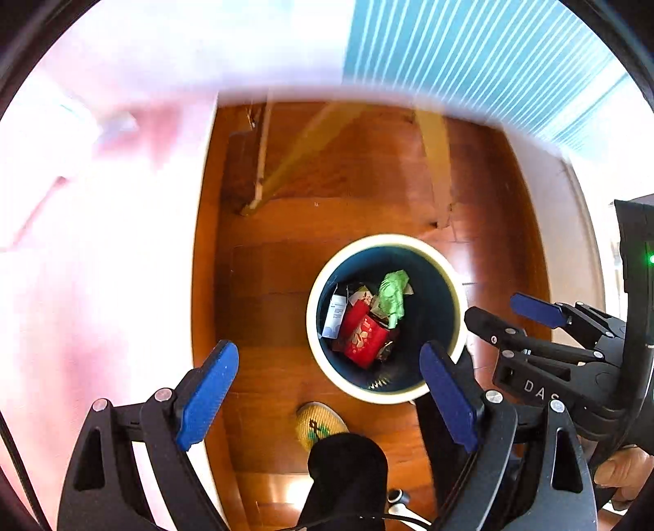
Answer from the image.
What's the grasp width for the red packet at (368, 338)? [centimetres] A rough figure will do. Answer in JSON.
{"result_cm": 6}
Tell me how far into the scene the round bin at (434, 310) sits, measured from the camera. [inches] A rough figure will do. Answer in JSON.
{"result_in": 16}
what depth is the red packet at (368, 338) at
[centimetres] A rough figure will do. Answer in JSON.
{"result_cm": 46}
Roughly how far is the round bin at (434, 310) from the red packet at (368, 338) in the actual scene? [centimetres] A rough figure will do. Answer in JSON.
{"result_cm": 13}
